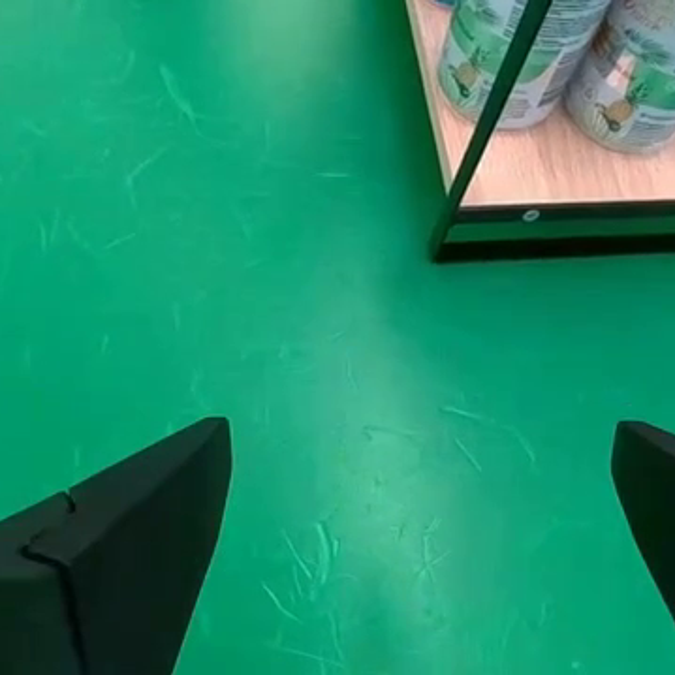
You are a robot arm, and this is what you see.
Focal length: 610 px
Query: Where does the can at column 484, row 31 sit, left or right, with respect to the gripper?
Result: Should be right.
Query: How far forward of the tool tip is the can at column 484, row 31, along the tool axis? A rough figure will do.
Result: 17 cm more.
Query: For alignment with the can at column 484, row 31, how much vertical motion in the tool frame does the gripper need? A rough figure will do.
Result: You need 9 cm up.
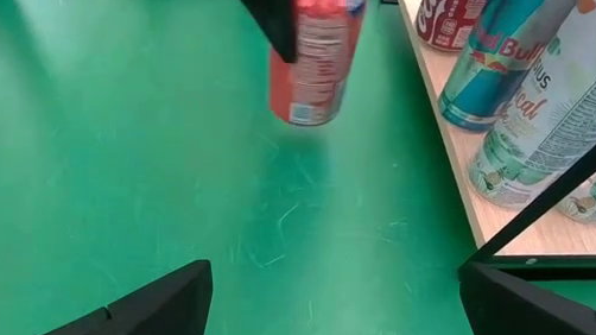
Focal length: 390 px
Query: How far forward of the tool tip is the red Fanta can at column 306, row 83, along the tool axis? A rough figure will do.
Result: 21 cm more.
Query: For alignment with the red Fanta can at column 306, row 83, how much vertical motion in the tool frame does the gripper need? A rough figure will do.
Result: You need 4 cm up.
